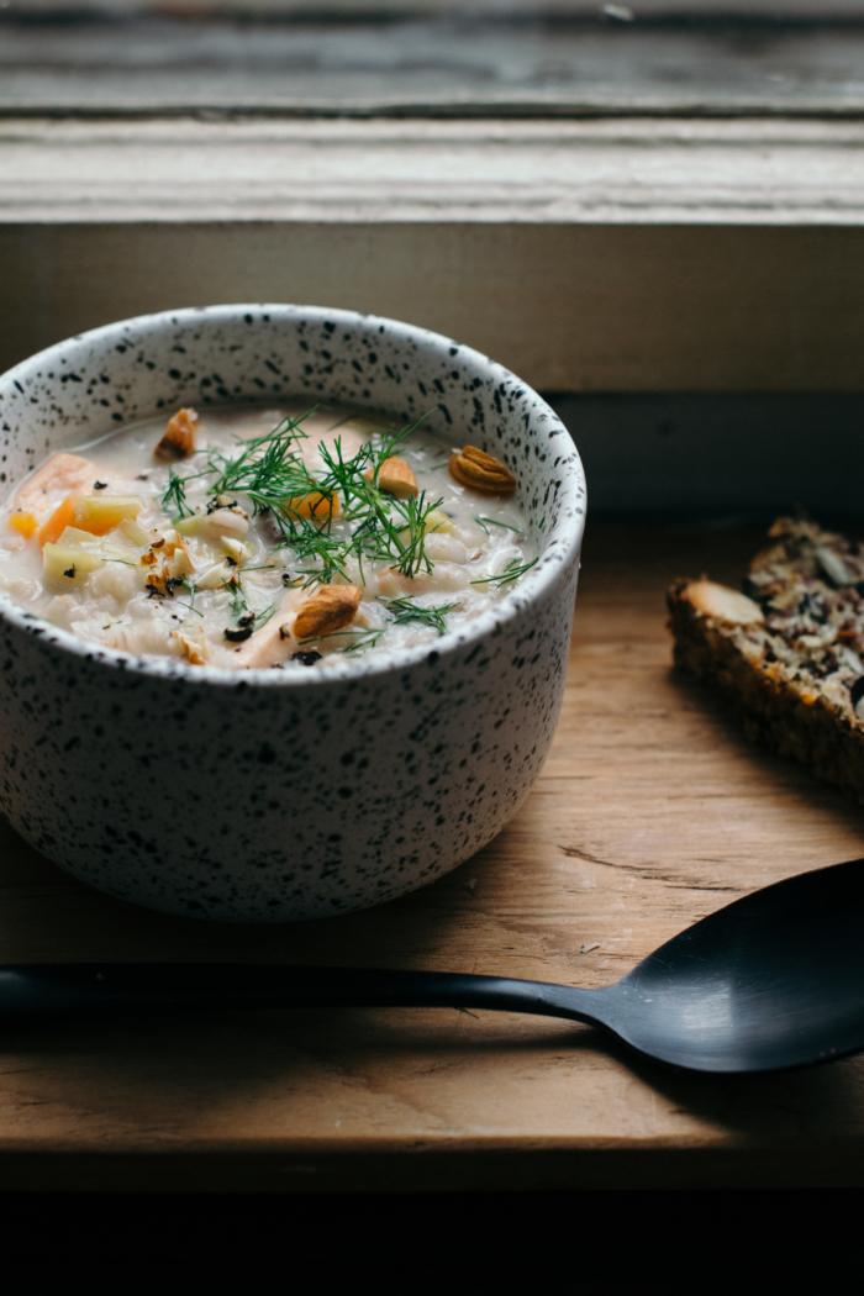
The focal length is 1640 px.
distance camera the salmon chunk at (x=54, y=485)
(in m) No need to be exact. 0.39
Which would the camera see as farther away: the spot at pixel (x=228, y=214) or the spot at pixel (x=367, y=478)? spot at pixel (x=228, y=214)
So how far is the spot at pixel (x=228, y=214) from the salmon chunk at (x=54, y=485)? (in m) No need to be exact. 0.11
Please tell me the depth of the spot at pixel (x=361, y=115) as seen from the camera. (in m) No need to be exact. 0.49
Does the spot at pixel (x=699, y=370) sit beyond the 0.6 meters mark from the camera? Nope
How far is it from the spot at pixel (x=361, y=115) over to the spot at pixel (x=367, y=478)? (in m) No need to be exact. 0.16
